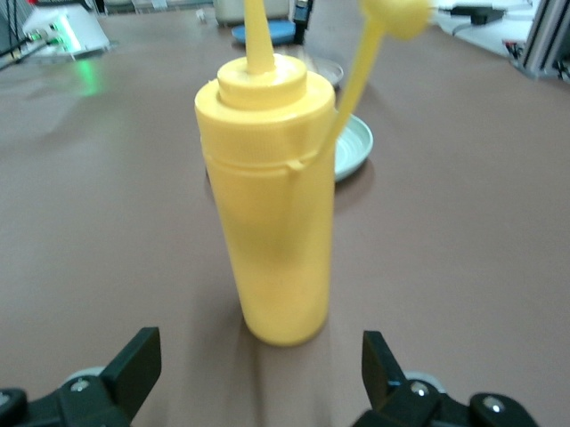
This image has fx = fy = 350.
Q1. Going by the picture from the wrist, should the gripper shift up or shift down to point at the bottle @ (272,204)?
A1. Up.

